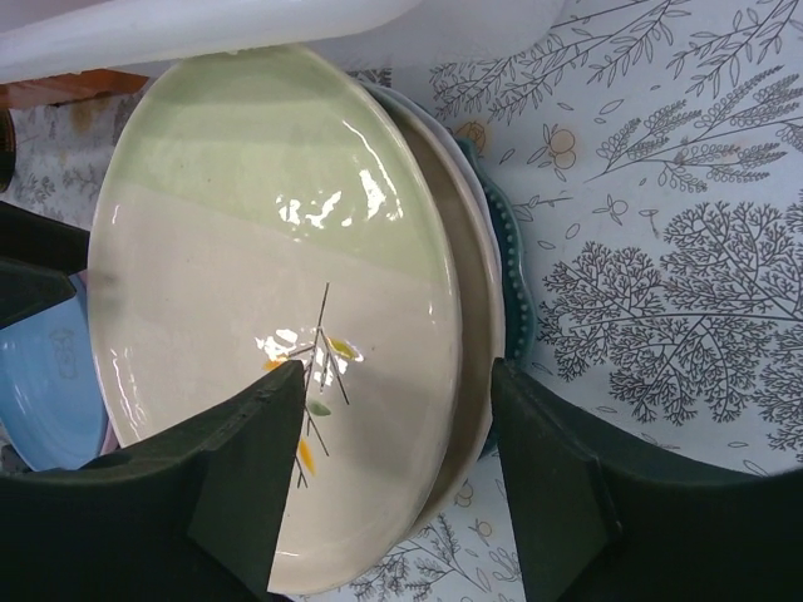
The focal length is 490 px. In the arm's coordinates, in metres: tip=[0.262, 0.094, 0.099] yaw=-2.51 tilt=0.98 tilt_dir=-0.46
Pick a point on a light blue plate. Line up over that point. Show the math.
Light blue plate: pixel (54, 419)
Spot straight below the gripper: (404, 368)
Offset right in the image ≈ -0.399 m
Offset up in the image ≈ -0.092 m
Image right, in the arm's axes = (cos(yaw), sin(yaw)) = (cos(-2.51), sin(-2.51)) = (-0.807, -0.590)
Image up, in the arm's axes = (-sin(yaw), cos(yaw)) = (0.590, -0.807)
Move = offset right × image right + offset up × image up = -0.399 × (-0.807, -0.590) + (-0.092) × (0.590, -0.807) = (0.268, 0.310) m
Goal = tip + move = (0.262, 0.094) + (0.268, 0.310) = (0.530, 0.404) m
Distance to move = √(0.268² + 0.310²) = 0.410 m
Lined up to begin with (within 0.02 m)? 0.410 ≥ 0.02, so no
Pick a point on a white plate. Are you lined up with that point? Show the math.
White plate: pixel (269, 228)
Spot straight below the gripper: (404, 368)
Offset right in the image ≈ -0.059 m
Offset up in the image ≈ 0.046 m
Image right, in the arm's axes = (cos(yaw), sin(yaw)) = (cos(-2.51), sin(-2.51)) = (-0.807, -0.590)
Image up, in the arm's axes = (-sin(yaw), cos(yaw)) = (0.590, -0.807)
Move = offset right × image right + offset up × image up = -0.059 × (-0.807, -0.590) + 0.046 × (0.590, -0.807) = (0.075, -0.002) m
Goal = tip + move = (0.262, 0.094) + (0.075, -0.002) = (0.337, 0.092) m
Distance to move = √(0.075² + (-0.002)²) = 0.075 m
Lined up (within 0.02 m)? 0.075 ≥ 0.02, so no
